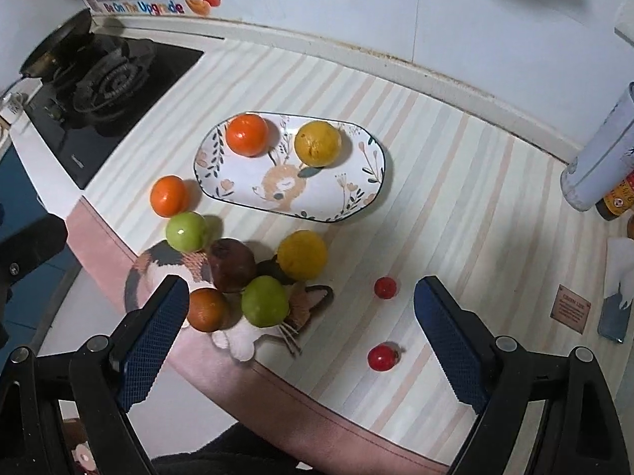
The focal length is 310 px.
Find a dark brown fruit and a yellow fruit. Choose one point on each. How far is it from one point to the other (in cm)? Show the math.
Dark brown fruit: pixel (231, 259), depth ~ 34.4 cm
Yellow fruit: pixel (303, 250), depth ~ 34.5 cm
Offset in the image plane ~ 8.3 cm
Depth offset = 34.5 - 34.4 = 0.1 cm
Total distance = sqrt(offset in the image plane**2 + depth offset**2) = sqrt(8.3**2 + 0.1**2) = 8.3 cm
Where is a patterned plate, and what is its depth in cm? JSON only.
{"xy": [276, 182], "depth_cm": 44.1}
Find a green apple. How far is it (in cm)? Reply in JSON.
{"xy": [265, 303], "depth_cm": 32.5}
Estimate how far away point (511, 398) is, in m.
0.048
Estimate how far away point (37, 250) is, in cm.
9.6
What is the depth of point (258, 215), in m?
0.431
